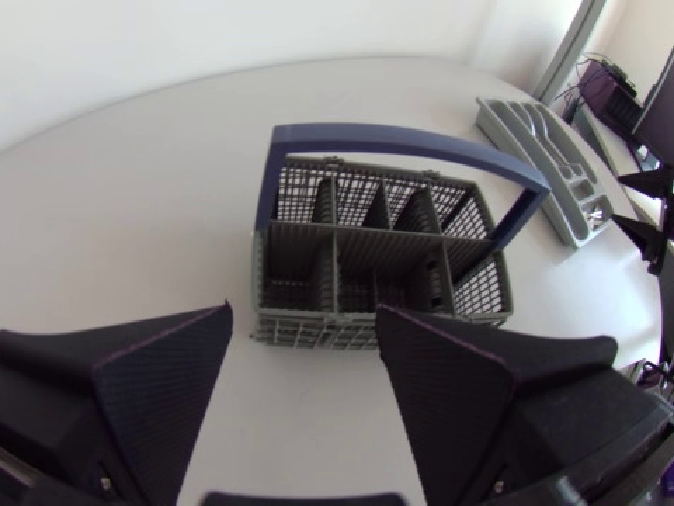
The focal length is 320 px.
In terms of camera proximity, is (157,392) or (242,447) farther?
(242,447)

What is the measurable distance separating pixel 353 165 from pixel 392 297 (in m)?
0.15

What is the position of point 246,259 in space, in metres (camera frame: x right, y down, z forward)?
(-0.103, 0.008, 0.353)

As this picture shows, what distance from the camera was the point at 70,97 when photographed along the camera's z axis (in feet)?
1.24

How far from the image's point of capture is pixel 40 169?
34.2 centimetres

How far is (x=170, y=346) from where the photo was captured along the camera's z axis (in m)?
0.06

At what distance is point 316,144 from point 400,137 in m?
0.05

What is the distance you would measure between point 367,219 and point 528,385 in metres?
0.29

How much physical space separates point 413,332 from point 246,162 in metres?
0.40

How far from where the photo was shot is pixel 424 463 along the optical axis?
7.4 centimetres

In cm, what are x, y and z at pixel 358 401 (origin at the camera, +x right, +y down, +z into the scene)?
(2.5, 15.2, 30.2)

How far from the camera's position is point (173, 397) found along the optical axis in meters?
0.06

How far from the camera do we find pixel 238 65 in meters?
0.53

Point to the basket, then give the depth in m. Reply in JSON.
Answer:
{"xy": [379, 253], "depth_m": 0.297}

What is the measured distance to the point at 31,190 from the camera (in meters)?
0.32

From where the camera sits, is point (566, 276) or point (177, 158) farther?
point (566, 276)

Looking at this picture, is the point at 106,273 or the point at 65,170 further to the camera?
the point at 65,170

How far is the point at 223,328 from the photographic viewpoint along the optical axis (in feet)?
0.32
